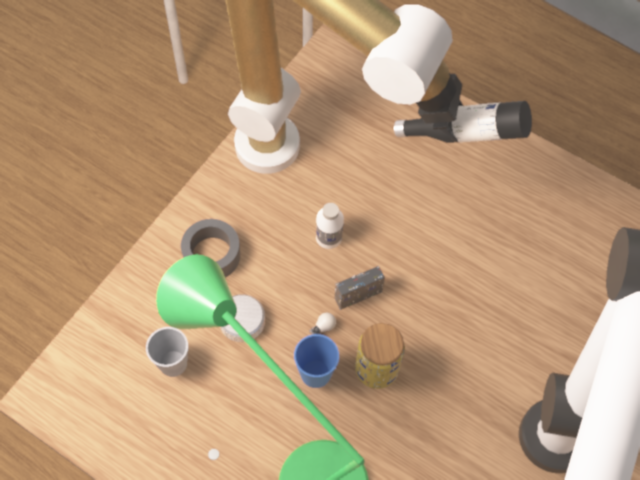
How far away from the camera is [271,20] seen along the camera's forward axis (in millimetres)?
1568

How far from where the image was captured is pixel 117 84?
284.0 centimetres

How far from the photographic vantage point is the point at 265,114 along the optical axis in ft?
5.679

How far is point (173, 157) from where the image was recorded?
2725 millimetres

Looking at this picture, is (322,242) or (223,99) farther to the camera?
(223,99)

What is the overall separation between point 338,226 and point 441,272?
0.224 meters

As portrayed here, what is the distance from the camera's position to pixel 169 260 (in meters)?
1.810

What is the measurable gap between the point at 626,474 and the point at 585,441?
60 mm

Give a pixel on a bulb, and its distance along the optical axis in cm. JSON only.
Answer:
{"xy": [324, 324], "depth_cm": 172.4}

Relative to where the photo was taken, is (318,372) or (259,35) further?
(318,372)

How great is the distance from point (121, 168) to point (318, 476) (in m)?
1.379

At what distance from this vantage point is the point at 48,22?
294.3 centimetres

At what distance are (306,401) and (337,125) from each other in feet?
2.682

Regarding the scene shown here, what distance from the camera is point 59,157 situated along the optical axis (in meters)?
2.718

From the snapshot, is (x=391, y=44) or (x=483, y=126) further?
(x=483, y=126)

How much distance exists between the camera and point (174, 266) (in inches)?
52.18

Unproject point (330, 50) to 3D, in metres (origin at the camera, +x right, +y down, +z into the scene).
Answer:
(0.023, -0.414, 2.049)

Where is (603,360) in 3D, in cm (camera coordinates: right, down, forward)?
(35.9, 15.3, 118.6)
